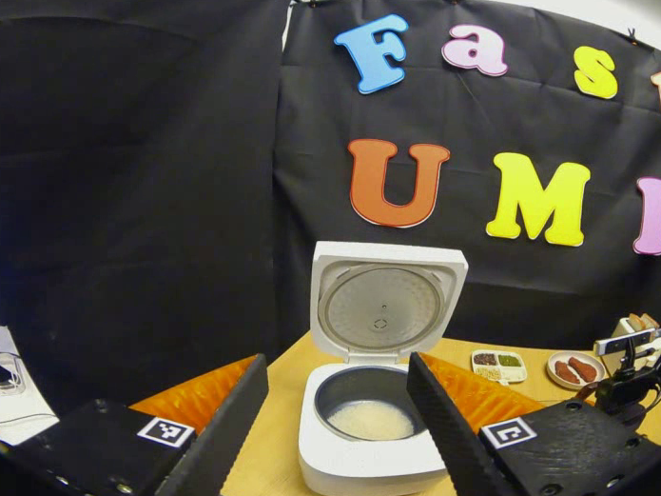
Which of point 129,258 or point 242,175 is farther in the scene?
point 242,175

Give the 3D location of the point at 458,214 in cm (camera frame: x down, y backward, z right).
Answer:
(-11.0, -85.1, 38.6)

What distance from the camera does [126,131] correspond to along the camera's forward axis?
56.3 centimetres

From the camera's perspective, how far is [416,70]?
79.9 centimetres

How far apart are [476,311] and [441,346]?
0.698 feet

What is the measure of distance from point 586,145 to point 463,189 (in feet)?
1.55

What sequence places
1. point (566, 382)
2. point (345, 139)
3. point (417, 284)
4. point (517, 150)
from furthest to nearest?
point (345, 139) > point (517, 150) > point (566, 382) > point (417, 284)

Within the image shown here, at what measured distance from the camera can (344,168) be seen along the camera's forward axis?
95.5 centimetres

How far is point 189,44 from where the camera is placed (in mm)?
599

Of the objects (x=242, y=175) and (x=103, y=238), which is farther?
(x=242, y=175)

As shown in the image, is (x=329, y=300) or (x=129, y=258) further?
(x=129, y=258)

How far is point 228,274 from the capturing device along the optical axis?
3.015 ft

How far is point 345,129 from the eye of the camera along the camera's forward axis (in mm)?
923

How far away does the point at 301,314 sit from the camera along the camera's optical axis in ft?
3.64

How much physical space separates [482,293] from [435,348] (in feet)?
0.87

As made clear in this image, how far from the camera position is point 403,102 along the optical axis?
2.762 feet

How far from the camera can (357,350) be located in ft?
1.66

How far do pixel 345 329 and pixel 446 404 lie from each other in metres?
0.40

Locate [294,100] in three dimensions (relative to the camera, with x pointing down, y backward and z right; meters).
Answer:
(-0.580, -0.940, -0.134)

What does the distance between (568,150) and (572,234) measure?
30.1 centimetres

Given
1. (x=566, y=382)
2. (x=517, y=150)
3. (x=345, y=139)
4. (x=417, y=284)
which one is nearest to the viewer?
(x=417, y=284)

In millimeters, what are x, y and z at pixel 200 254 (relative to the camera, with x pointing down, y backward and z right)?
(27, -824, -378)

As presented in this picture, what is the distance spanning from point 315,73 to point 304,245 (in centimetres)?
69.2
